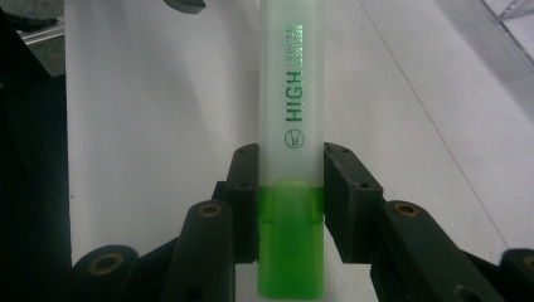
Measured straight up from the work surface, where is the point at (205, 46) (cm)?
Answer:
0.0cm
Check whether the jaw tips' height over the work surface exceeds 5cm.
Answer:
No
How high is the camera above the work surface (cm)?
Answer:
14.0cm
